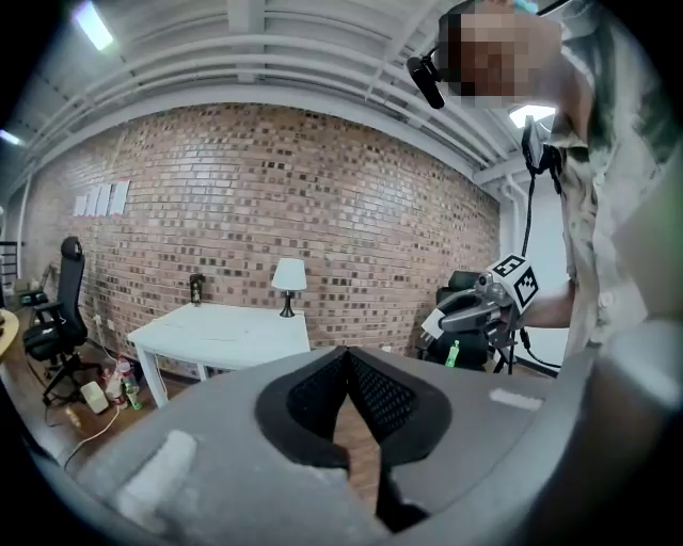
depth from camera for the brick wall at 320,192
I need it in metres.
Estimated at 1.087 m.
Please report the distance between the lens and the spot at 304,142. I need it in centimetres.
Estimated at 102.0 cm.
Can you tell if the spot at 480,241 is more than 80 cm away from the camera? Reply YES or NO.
YES.
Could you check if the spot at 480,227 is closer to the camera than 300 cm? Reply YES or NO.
YES.
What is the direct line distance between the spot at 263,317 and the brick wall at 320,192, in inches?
Somewhere around 36.2 in.
